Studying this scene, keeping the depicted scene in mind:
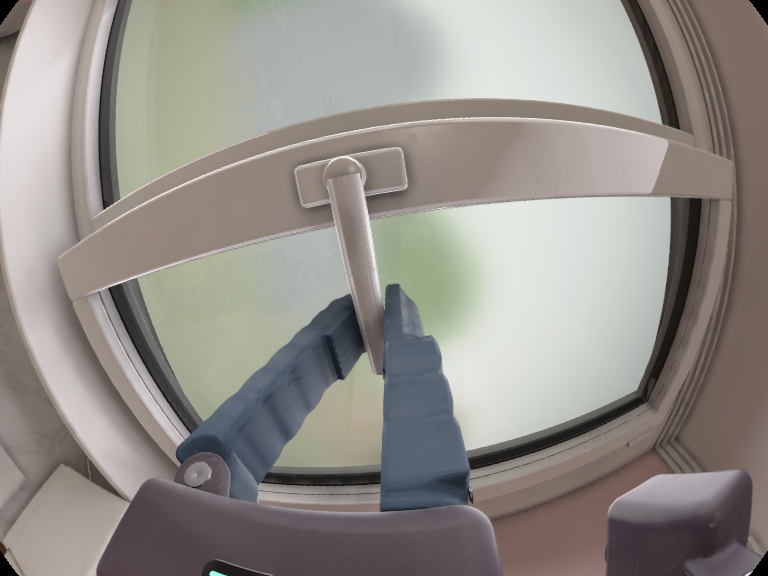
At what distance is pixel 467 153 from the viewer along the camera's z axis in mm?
166

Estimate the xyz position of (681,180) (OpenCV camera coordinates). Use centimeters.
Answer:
(32.0, -11.6, 16.1)

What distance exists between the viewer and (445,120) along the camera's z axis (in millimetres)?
158

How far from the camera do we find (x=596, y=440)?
13.05 inches

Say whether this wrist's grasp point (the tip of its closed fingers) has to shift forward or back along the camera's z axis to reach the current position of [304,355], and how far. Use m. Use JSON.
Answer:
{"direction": "back", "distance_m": 0.067}

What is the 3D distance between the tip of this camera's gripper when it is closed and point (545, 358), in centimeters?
31.9

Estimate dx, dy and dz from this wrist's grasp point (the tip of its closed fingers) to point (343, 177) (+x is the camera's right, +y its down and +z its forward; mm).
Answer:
(-22, -66, -69)

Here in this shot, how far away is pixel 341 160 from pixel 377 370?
0.12m

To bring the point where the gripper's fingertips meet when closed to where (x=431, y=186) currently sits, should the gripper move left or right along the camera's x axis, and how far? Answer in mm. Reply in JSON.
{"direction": "right", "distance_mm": 28}

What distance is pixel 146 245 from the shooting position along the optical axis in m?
0.18

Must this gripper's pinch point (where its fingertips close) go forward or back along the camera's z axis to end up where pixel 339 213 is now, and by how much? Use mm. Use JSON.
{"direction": "back", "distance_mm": 61}

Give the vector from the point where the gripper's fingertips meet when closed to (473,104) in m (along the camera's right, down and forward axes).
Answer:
(0.080, -0.184, 0.019)

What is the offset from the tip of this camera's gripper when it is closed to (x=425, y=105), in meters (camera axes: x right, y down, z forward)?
(0.034, -0.179, 0.021)

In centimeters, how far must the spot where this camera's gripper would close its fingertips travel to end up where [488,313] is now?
20.6

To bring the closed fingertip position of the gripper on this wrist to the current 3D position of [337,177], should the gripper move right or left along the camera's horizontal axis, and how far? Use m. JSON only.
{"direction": "left", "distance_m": 0.025}

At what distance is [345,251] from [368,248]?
0.039ft

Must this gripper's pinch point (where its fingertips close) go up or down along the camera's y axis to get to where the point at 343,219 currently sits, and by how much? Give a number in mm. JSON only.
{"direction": "up", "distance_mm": 48}

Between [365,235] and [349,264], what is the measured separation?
0.056 feet

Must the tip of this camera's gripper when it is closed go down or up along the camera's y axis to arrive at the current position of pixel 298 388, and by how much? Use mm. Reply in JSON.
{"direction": "down", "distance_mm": 32}

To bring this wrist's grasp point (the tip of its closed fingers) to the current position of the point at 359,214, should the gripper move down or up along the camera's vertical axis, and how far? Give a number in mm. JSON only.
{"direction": "up", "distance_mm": 50}
